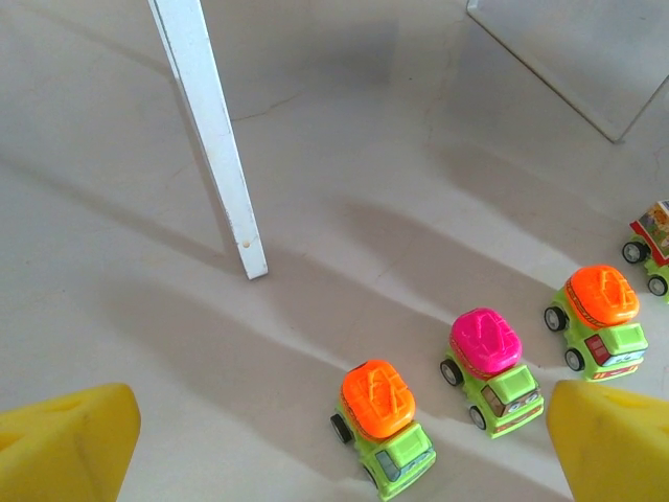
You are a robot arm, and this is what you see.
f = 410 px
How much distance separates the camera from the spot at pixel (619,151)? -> About 29.9 cm.
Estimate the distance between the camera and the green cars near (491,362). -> About 17.5 cm.
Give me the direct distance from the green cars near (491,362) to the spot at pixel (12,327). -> About 23.9 cm.
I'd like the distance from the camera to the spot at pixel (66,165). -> About 27.6 cm.
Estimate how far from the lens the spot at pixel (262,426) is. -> About 19.0 cm.
